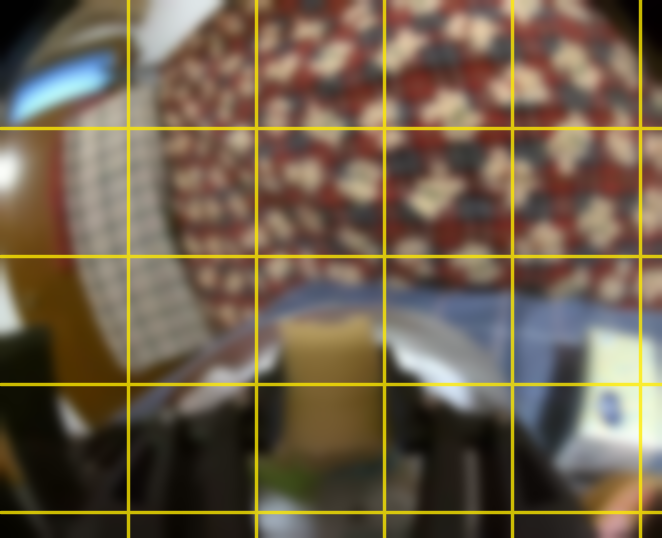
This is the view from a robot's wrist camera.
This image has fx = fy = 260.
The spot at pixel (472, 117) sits 221mm from the camera.
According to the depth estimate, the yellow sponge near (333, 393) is 89mm from the camera.
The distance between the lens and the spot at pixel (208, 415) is 71mm.
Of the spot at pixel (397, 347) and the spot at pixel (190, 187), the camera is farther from the spot at pixel (190, 187).
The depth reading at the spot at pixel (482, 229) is 289mm.
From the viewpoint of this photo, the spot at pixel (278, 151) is 398mm away.
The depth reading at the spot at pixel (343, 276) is 501mm.
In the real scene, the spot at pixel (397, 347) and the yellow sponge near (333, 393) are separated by 187mm, point to point.
